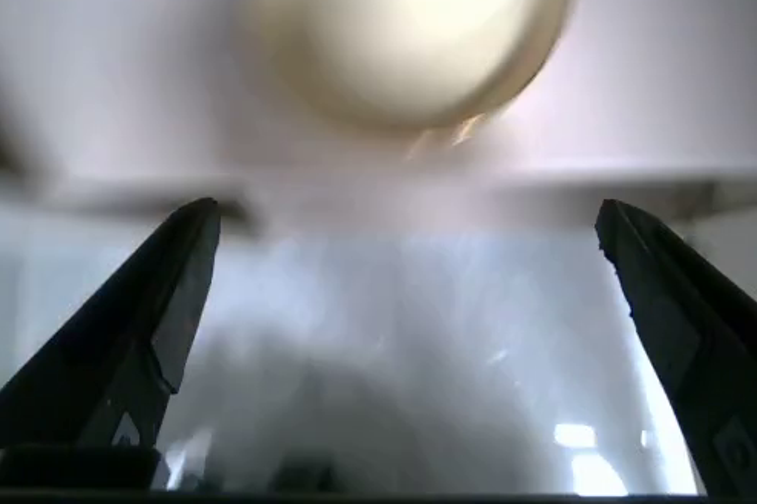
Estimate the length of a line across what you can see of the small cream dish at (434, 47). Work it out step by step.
Physical span: about 14.8 cm
Opposite edges: (256, 47), (553, 47)
Apparent span = 553 - 256 = 297 px
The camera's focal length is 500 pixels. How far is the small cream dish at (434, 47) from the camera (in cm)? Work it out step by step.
Depth = focal length * physical span / apparent span = 500 * 14.8 / 297 = 24.9 cm
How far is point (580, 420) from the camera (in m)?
0.601
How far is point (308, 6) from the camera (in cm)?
25.4
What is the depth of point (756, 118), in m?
0.223
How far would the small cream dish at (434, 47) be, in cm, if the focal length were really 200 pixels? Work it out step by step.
Depth = focal length * physical span / apparent span = 200 * 14.8 / 297 = 10.0 cm
